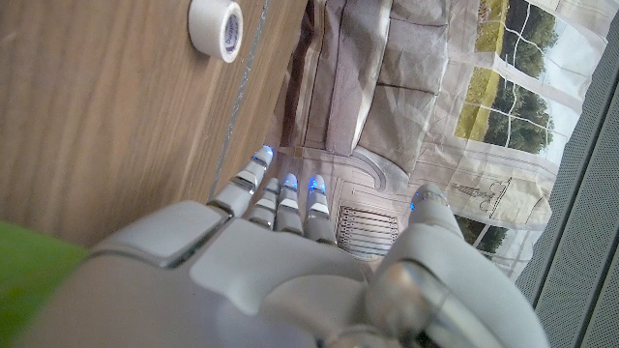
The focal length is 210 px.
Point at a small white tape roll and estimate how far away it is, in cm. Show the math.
Position in the image: (216, 17)
Edges: (189, 31), (242, 31)
Size in the image = 242 − 189 = 53 px
Physical size ≈ 4.2 cm
Depth = focal length × physical size ÷ size in the image = 210 × 4.2 ÷ 53 = 16.6 cm
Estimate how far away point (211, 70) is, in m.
0.211
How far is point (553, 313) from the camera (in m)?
1.100
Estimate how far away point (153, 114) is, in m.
0.156
